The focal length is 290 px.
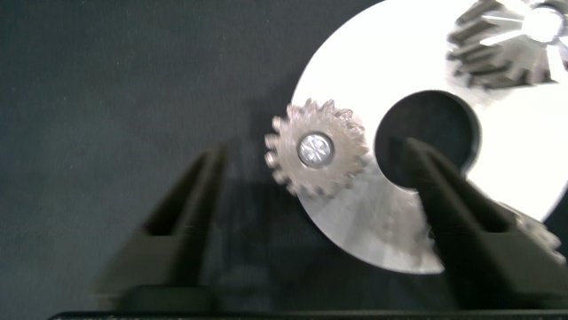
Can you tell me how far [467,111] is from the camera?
140 millimetres

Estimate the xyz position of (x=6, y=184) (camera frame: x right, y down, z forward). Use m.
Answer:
(-0.172, 0.015, 0.176)

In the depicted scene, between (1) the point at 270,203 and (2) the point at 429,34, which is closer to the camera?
(2) the point at 429,34

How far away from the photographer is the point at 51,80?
0.162m

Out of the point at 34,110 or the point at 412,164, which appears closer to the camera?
the point at 412,164

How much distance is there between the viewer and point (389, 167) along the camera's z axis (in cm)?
14.9

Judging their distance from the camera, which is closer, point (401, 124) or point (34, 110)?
point (401, 124)

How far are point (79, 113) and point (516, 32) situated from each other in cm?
21.1

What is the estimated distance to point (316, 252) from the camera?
0.163 m

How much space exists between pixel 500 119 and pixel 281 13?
11.6 cm

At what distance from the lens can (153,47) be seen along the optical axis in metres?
0.153

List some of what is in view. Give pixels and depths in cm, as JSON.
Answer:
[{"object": "silver disc", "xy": [532, 160], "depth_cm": 13.6}, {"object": "smaller gear", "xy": [317, 148], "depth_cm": 11.8}]

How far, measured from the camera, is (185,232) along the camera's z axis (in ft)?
0.254

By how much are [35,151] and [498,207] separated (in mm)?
230

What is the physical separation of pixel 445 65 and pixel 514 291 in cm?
10.2

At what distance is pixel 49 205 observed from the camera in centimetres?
17.6

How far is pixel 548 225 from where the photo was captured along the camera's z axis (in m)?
0.146

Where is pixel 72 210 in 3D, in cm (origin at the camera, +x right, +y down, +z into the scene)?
(-13.2, 3.0, 17.4)
